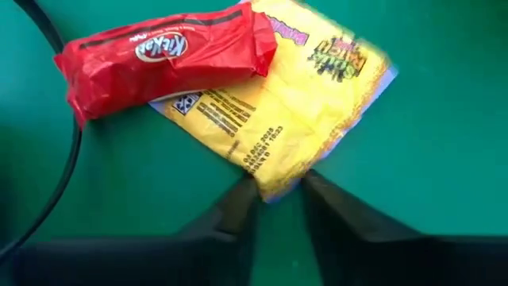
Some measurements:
How wide does the hand have to open to take the red candy? Answer in a sentence. The real width of the red candy is roughly 0.026 meters.
i need the depth for the yellow candy packet
Answer in a sentence. In this image, the depth of the yellow candy packet is roughly 0.095 meters.
Work out how long the red candy is. Answer in a sentence. The estimated length of the red candy is 0.075 meters.
